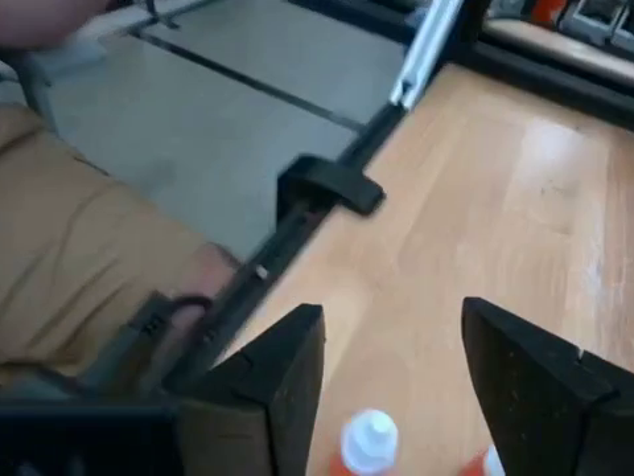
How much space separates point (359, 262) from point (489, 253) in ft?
0.26

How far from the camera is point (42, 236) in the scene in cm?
48.7

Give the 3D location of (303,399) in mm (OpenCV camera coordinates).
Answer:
(-2, 30, 80)

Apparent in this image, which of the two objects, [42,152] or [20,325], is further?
[42,152]

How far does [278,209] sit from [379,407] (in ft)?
0.43

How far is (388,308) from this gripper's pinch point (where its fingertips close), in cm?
10.3

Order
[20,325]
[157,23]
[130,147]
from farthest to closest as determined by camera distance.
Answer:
[157,23]
[130,147]
[20,325]

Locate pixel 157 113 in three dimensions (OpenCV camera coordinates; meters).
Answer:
(-0.591, -0.468, 1.660)

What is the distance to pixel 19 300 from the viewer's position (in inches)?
18.42

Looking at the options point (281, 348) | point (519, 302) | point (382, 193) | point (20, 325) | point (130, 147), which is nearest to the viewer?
point (281, 348)

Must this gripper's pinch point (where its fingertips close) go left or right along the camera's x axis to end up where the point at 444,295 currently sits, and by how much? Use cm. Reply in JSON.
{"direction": "right", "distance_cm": 4.6}

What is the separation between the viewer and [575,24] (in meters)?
1.61

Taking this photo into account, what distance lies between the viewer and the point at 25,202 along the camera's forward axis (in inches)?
19.70

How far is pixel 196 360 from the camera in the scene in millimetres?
181

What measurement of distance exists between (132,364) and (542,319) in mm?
190

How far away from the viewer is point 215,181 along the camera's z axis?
144.2cm

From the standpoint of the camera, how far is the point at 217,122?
166.6 centimetres

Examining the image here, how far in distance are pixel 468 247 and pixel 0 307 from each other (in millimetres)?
473

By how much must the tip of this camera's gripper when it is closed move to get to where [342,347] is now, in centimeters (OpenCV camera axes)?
(-0.8, 3.0, 8.4)

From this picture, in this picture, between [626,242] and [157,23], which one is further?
[157,23]

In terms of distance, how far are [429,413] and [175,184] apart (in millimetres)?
1355

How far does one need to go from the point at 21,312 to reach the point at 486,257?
466mm

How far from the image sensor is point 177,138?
1.57 m

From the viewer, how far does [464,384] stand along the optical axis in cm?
18.6

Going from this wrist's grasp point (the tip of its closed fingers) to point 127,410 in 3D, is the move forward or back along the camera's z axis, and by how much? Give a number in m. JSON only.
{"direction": "back", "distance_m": 0.071}

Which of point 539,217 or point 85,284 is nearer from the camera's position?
point 539,217

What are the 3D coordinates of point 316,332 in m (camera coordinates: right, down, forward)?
(0.000, 0.019, 0.089)
